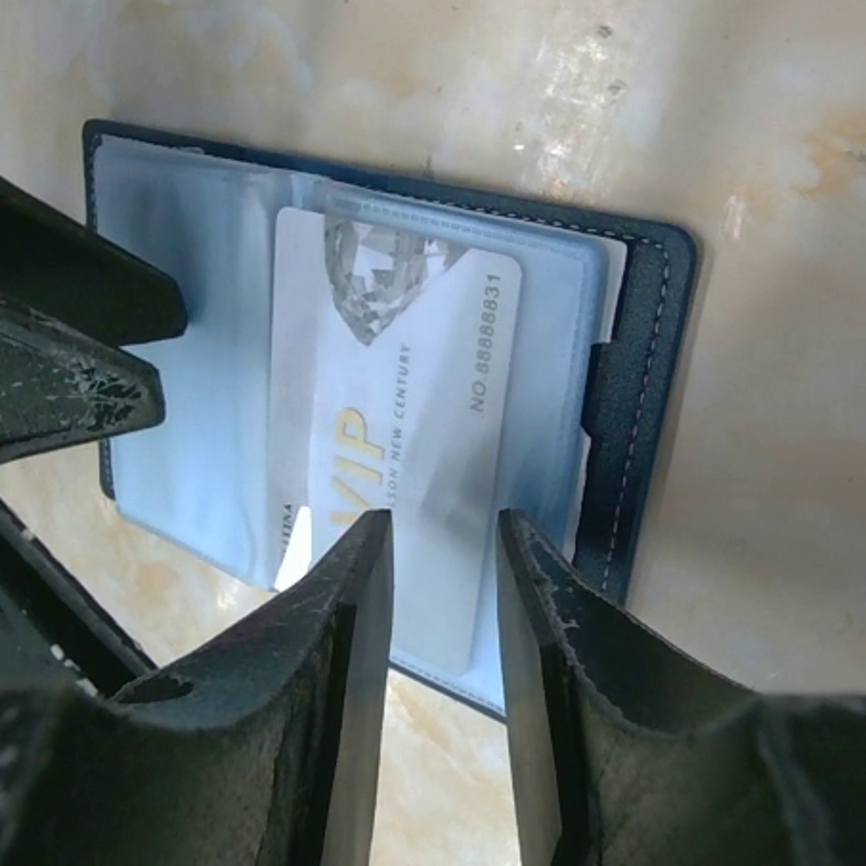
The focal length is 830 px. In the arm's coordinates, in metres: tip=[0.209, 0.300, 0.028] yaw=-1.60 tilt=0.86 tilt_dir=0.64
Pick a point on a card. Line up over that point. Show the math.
Card: pixel (408, 293)
Spot straight below the gripper: (472, 513)
Offset right in the picture: about -0.013 m
Offset up in the picture: about 0.040 m
Picture right, in the arm's axes = (cos(yaw), sin(yaw)) = (cos(-1.60), sin(-1.60)) = (-0.029, -1.000)
Picture up, in the arm's axes = (-sin(yaw), cos(yaw)) = (1.000, -0.029)
Move = offset right * picture right + offset up * picture up = -0.013 * (-0.029, -1.000) + 0.040 * (1.000, -0.029) = (0.040, 0.012) m
Goal = tip + move = (0.209, 0.300) + (0.040, 0.012) = (0.249, 0.312) m
Distance to move = sqrt(0.040^2 + 0.012^2) = 0.042 m
Lined up before moving (within 0.02 m)? 0.042 >= 0.02, so no
